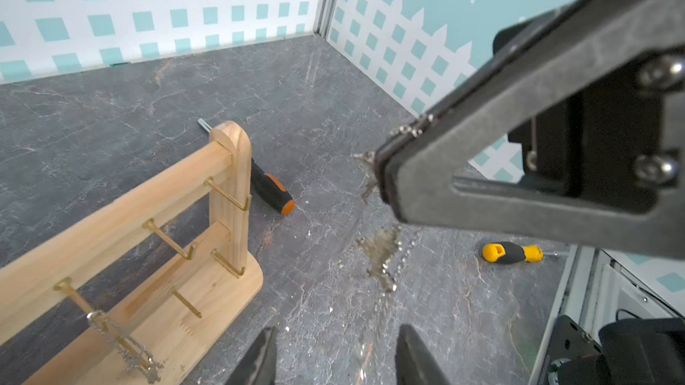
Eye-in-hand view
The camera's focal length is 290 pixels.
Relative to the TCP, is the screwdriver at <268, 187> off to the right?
no
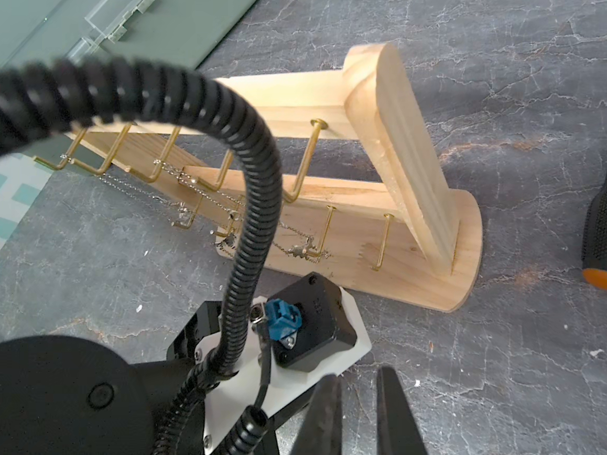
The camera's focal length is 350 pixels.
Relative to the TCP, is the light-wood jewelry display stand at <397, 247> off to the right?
yes
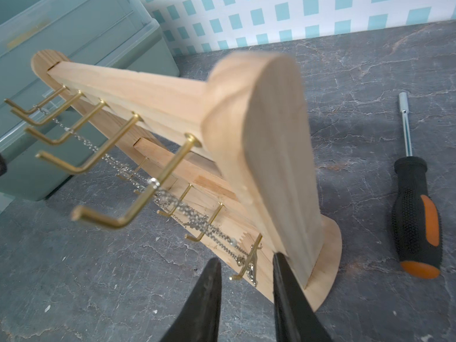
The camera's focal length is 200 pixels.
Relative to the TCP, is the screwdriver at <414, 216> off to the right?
yes
